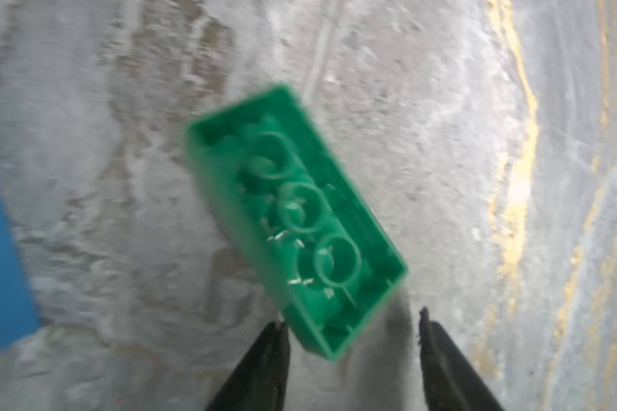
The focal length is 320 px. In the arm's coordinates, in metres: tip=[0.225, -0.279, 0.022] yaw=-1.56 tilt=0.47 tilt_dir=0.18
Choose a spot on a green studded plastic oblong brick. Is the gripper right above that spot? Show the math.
Green studded plastic oblong brick: pixel (338, 272)
Where the gripper would land: (359, 318)
Error right in the image ~ -0.004 m
Error up in the image ~ 0.022 m
Image right, in the arm's axes = (cos(yaw), sin(yaw)) = (cos(-1.56), sin(-1.56)) = (0.011, -1.000)
Image up, in the arm's axes = (-sin(yaw), cos(yaw)) = (1.000, 0.011)
Move = error right * image right + error up * image up = -0.004 * (0.011, -1.000) + 0.022 * (1.000, 0.011) = (0.022, 0.004) m
Target = tip + move = (0.225, -0.279) + (0.022, 0.004) = (0.247, -0.275) m
Distance to move = sqrt(0.022**2 + 0.004**2) = 0.022 m
Lined up (within 0.02 m)? 0.022 >= 0.02, so no
